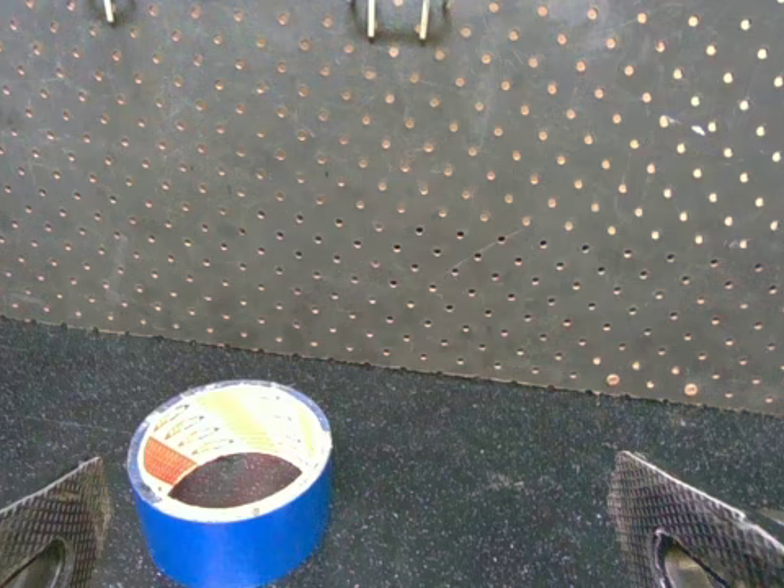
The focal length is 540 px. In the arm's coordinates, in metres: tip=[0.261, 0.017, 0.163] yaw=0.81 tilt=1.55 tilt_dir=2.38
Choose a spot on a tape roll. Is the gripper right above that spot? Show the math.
Tape roll: at (231, 481)
Going straight down, the gripper lands: below the image
Error right in the image: about -0.063 m
Error up in the image: about 0.131 m
Image right, in the arm's axes = (cos(yaw), sin(yaw)) = (cos(0.81), sin(0.81)) = (0.689, 0.724)
Image up, in the arm's axes = (-sin(yaw), cos(yaw)) = (-0.724, 0.689)
Move = error right * image right + error up * image up = -0.063 * (0.689, 0.724) + 0.131 * (-0.724, 0.689) = (-0.138, 0.045) m
New position = tip + move = (0.261, 0.017) + (-0.138, 0.045) = (0.123, 0.062) m
Distance to move = sqrt((-0.138)^2 + 0.045^2) = 0.145 m
Lined up (within 0.02 m)? 0.145 >= 0.02, so no
